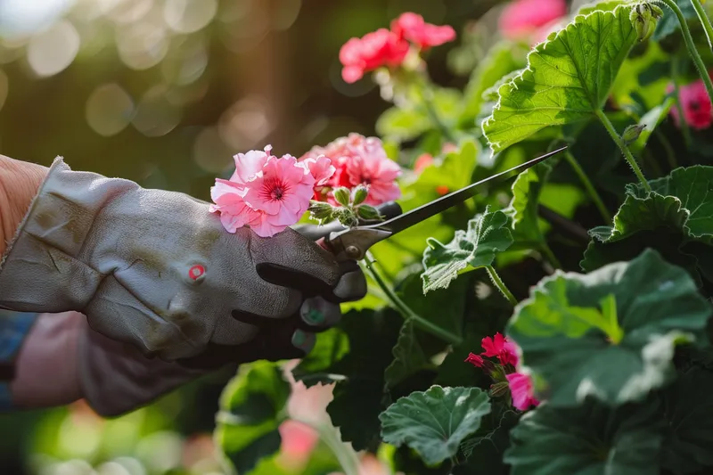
Q1. Judging from the image, how far is the red flower cluster located at (389, 45) from the metal blade located at (452, 198)?
A1. 27.5 cm

Q2. How far is the red flower cluster located at (389, 45) from where the picture was taken?
A2. 83.4 cm

Q3. Figure out whether the spot at (579, 205) or the pink flower cluster located at (300, 184) is nearer the camera.
A3. the pink flower cluster located at (300, 184)

Q4. For this image, determine the depth of the green leaf located at (562, 78).
A4. 60.1 cm

